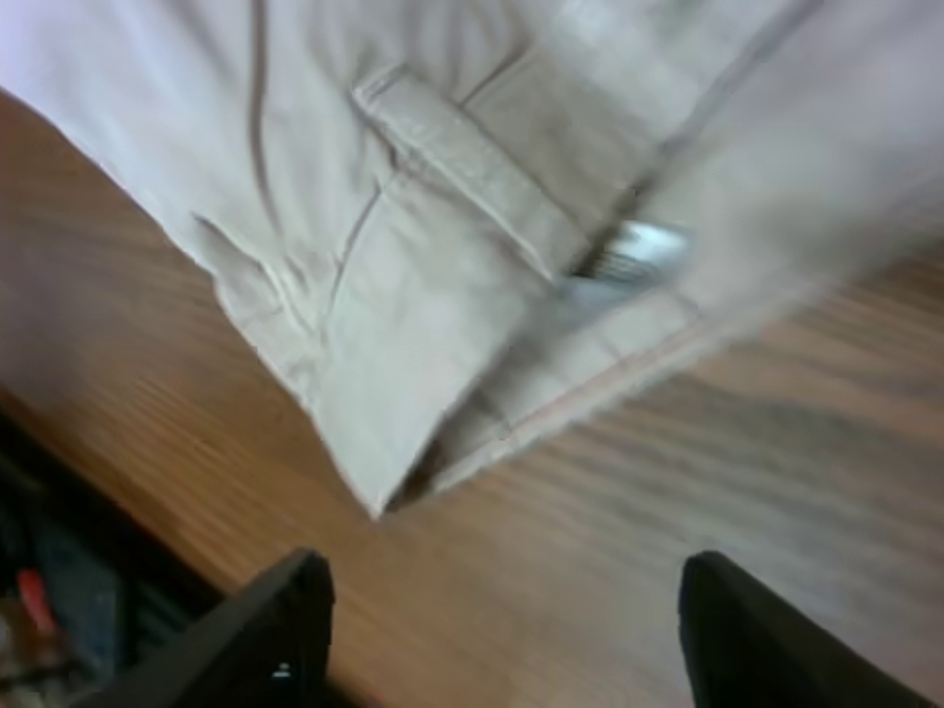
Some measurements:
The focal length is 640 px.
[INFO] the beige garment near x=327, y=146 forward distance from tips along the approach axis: 14.0 cm
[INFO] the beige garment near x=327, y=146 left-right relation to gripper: left
